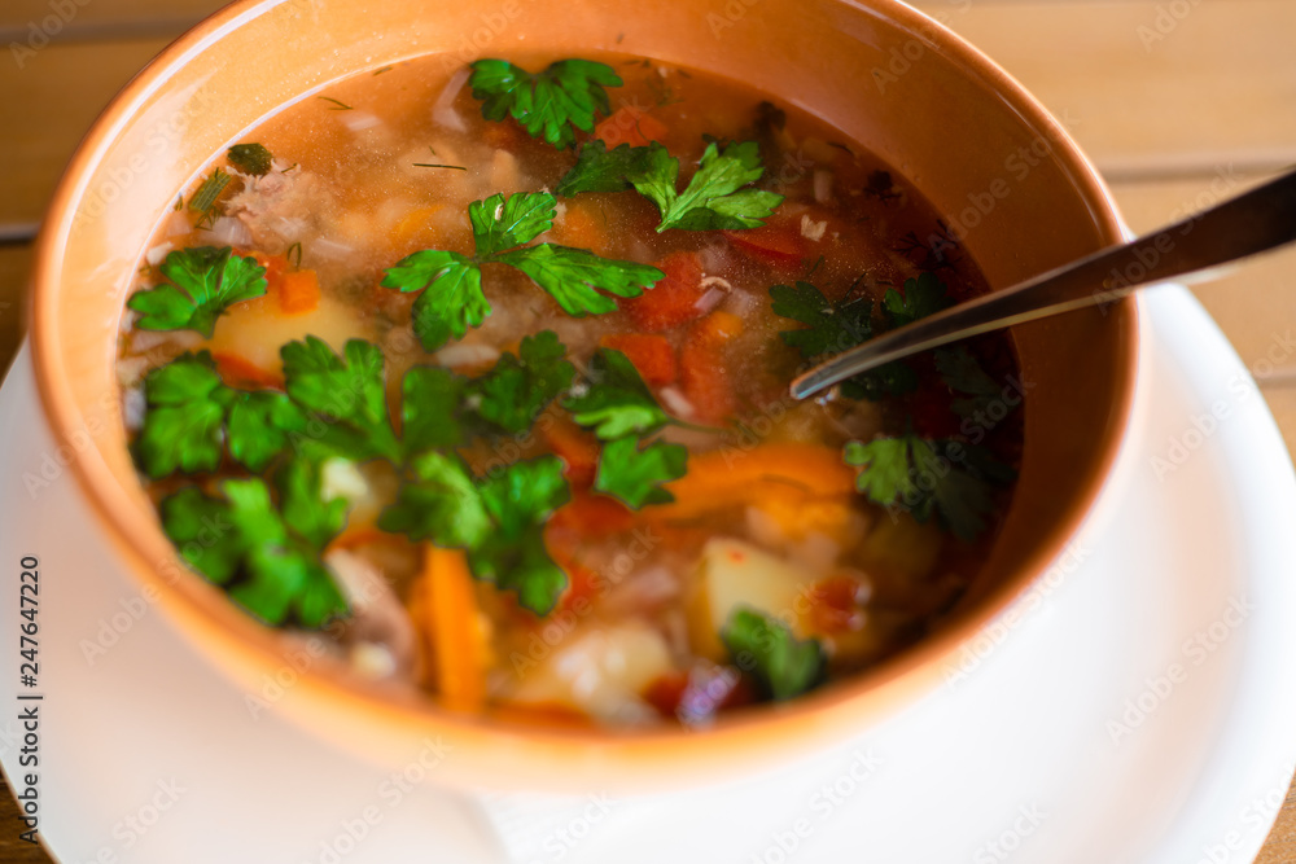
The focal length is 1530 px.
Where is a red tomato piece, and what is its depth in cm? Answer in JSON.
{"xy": [669, 295], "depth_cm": 22.4}
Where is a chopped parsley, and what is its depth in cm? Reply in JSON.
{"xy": [504, 246], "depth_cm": 22.4}
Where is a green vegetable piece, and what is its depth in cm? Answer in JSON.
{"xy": [662, 178], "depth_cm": 23.3}
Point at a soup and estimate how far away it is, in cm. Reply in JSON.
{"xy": [565, 387], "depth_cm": 20.9}
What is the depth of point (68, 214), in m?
0.195
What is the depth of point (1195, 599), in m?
0.208
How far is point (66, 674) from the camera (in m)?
0.195
